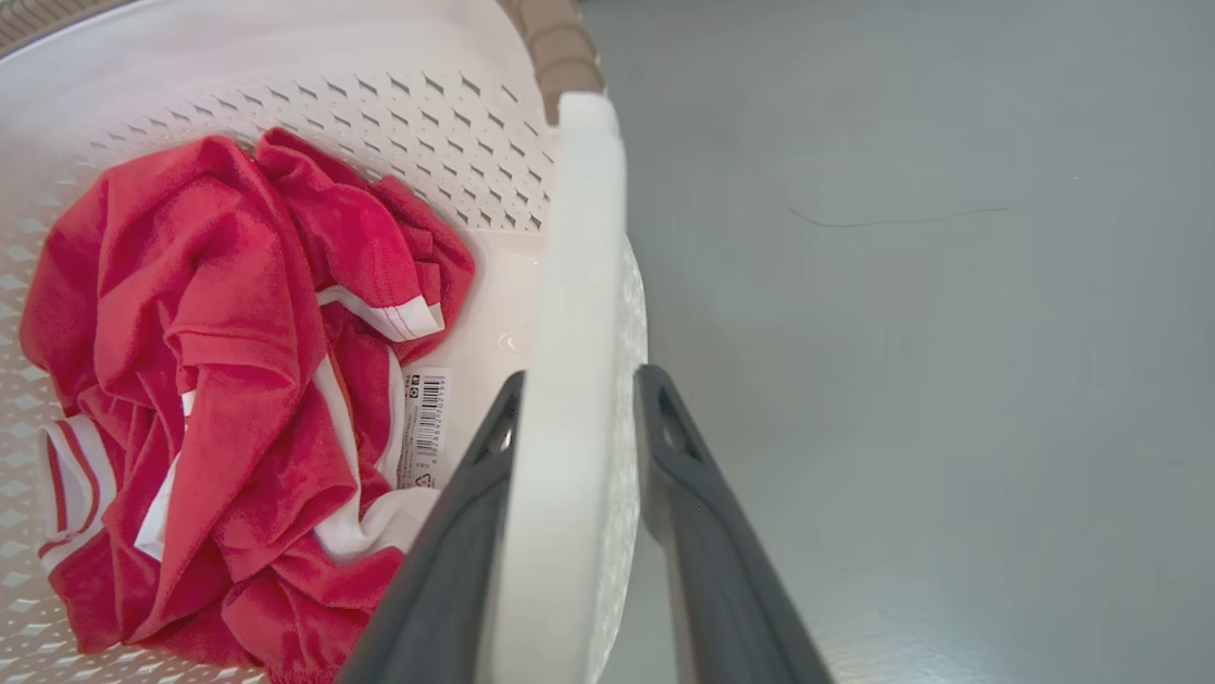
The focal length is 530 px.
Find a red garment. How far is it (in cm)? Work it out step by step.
Location: (192, 256)
Opposite edges: (158, 646), (289, 134)
Apparent size = √((289 - 158)² + (646 - 134)²) = 528 px
Physical size ≈ 19.0 cm
Distance from the camera = focal length × physical size / apparent size = 530 × 19.0 / 528 = 19.1 cm
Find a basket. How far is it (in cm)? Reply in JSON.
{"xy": [352, 22], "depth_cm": 13.1}
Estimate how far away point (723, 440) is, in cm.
21.1
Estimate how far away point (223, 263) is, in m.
0.175
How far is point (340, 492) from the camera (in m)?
0.174
